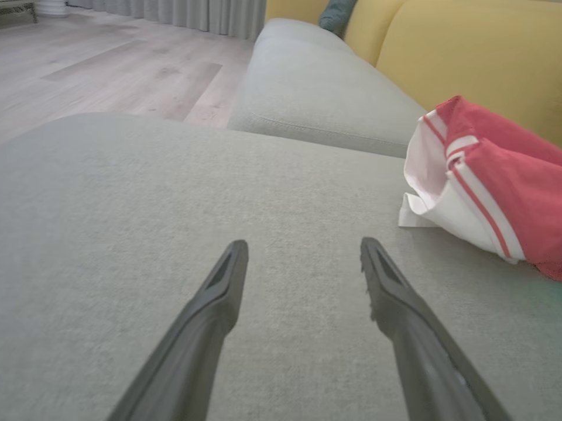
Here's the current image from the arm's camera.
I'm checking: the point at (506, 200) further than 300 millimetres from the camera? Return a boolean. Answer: false
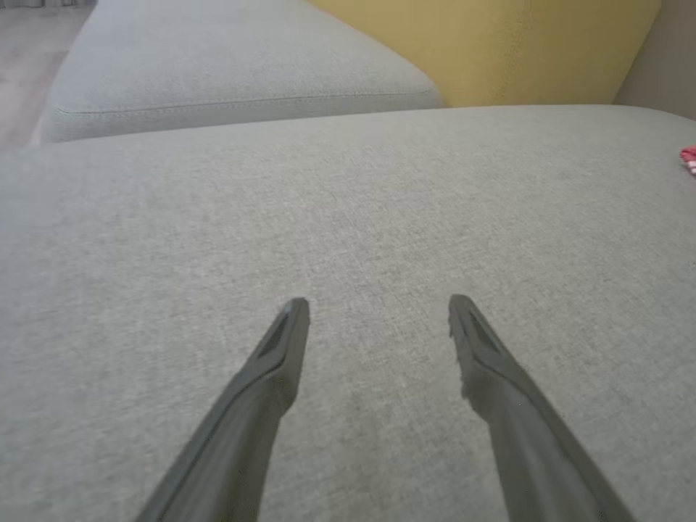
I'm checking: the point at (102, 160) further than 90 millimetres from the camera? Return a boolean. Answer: true
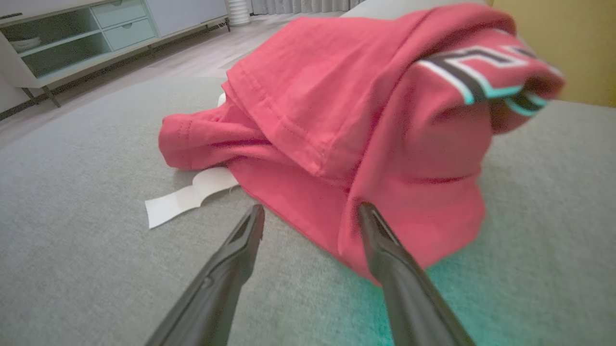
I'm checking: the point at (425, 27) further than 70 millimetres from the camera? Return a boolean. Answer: true
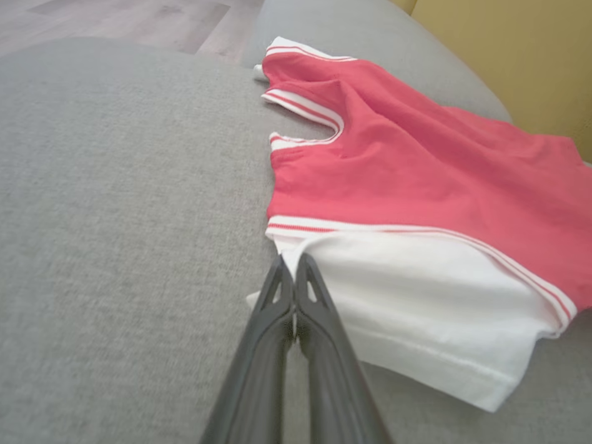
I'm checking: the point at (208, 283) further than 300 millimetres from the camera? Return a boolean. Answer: false
